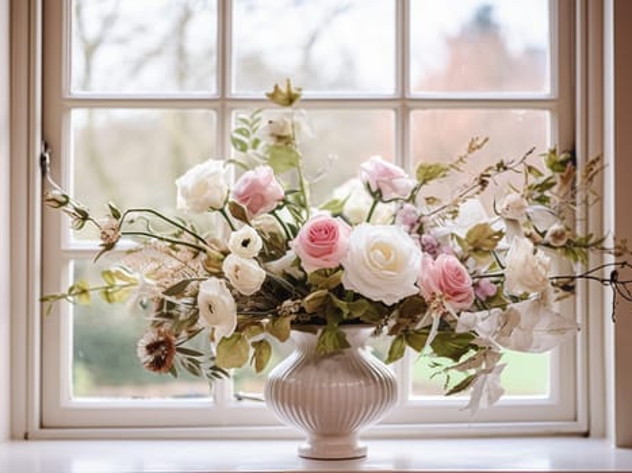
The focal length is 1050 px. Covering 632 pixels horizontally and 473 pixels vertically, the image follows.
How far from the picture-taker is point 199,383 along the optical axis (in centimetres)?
193

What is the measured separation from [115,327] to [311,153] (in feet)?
1.59

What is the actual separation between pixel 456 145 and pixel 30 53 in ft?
2.56

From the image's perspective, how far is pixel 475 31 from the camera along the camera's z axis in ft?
6.33

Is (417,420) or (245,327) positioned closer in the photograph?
(245,327)

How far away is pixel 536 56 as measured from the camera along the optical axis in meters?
1.93

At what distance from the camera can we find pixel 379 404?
161cm

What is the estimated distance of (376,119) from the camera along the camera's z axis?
6.31 feet

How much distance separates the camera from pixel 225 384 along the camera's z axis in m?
1.88

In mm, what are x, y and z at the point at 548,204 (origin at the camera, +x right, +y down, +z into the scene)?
(370, -51, 1667)

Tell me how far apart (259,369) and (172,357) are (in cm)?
13

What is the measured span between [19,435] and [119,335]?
0.81 feet

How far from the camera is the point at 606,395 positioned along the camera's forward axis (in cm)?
183

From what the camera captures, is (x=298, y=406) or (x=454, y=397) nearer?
(x=298, y=406)

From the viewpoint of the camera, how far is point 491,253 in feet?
5.22

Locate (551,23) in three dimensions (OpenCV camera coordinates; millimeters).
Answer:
(430, -389, 1914)

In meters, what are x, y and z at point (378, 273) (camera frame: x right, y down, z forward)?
(0.09, 0.05, 1.47)

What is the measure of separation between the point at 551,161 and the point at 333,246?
1.29ft

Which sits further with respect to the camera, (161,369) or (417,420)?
(417,420)

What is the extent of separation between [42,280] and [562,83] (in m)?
1.00

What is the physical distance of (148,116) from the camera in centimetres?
192
